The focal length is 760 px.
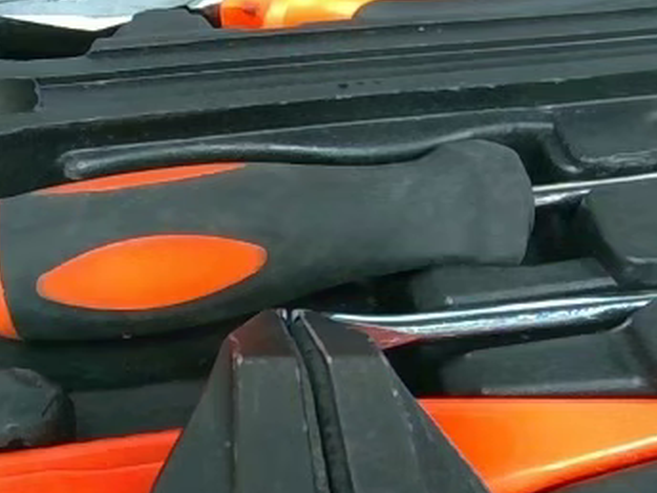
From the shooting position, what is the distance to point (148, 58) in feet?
0.421

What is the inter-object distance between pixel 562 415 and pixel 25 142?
8.8 cm

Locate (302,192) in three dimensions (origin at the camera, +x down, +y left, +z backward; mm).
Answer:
(-8, 4, -114)

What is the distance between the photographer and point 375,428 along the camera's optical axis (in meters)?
0.068

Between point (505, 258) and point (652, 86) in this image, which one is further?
point (652, 86)

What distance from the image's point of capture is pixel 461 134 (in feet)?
0.433

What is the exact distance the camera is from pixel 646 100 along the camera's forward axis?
0.474 ft

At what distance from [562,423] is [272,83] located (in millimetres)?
71

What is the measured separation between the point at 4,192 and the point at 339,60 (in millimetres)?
61

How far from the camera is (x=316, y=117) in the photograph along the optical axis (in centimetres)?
12.8

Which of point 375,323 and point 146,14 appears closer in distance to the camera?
point 375,323

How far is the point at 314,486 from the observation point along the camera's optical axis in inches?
2.40

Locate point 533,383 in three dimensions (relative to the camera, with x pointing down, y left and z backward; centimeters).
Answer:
(1.9, -2.8, -10.8)

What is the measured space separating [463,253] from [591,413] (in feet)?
0.099

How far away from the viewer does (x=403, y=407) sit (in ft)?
0.238

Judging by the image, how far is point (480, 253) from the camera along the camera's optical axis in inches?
4.71

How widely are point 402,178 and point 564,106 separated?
1.53 inches

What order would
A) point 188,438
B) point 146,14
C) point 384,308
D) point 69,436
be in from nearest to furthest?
point 188,438, point 69,436, point 384,308, point 146,14

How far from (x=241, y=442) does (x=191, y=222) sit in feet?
0.161

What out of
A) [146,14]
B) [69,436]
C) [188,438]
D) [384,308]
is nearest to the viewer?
[188,438]

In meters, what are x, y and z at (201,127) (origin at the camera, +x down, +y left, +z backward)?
(-0.020, 0.021, -0.124)

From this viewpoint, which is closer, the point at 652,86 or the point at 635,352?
the point at 635,352

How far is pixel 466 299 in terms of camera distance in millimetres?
115
